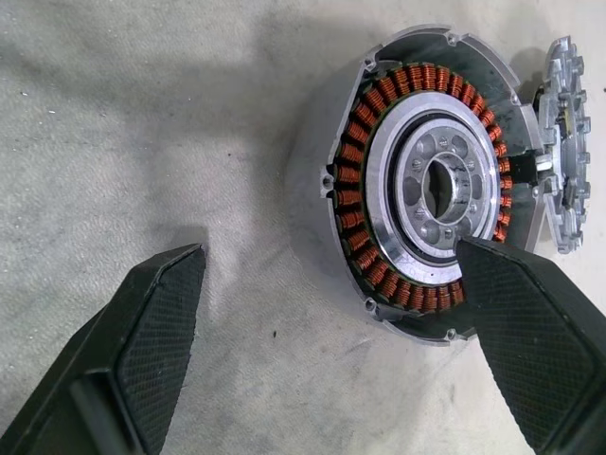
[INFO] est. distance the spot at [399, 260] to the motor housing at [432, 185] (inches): 1.5
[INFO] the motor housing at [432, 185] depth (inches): 5.3
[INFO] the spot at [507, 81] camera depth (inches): 5.4
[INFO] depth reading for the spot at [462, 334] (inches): 4.3
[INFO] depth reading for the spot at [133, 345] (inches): 2.4
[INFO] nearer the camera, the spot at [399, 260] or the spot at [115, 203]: spot at [115, 203]
